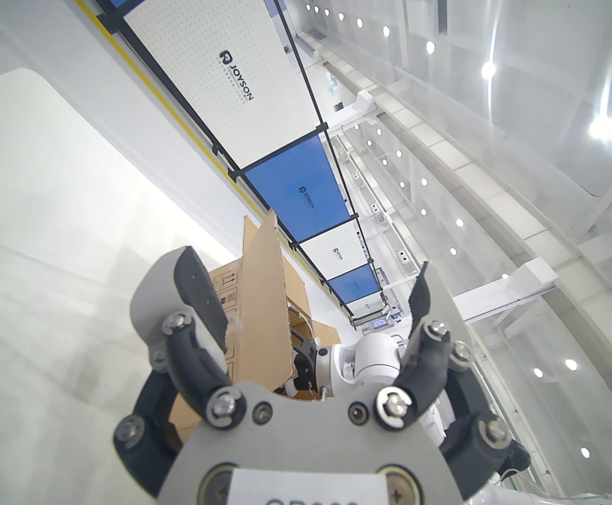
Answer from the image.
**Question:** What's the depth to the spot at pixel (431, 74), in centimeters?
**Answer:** 779.9 cm.

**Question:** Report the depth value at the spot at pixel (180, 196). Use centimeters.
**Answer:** 155.4 cm.

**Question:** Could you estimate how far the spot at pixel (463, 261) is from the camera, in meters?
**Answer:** 8.476 m.

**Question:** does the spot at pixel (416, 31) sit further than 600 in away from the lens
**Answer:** No.

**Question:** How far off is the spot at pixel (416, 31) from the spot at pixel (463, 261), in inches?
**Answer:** 332.6 in.

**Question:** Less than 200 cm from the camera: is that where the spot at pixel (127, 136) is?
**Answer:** Yes.

